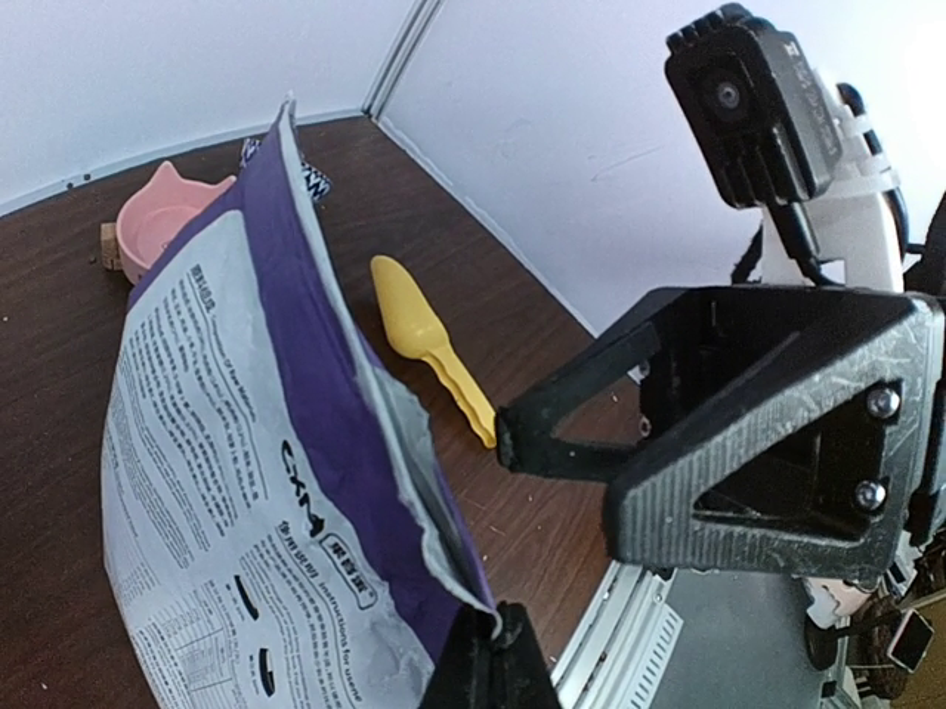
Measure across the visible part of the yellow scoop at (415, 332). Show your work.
True size ≈ 22.7 cm
Endpoints: (371, 263), (490, 448)
Size in pixels = √((490 - 371)² + (448 - 263)²) = 220 px
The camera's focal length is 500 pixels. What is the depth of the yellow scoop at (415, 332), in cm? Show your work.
Distance = focal length × true size / size in pixels = 500 × 22.7 / 220 = 51.6 cm
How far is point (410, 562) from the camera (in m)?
0.10
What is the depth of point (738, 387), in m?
0.09
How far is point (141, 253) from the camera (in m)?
0.38
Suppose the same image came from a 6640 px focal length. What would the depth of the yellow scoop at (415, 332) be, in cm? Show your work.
Distance = focal length × true size / size in pixels = 6640 × 22.7 / 220 = 685.1 cm
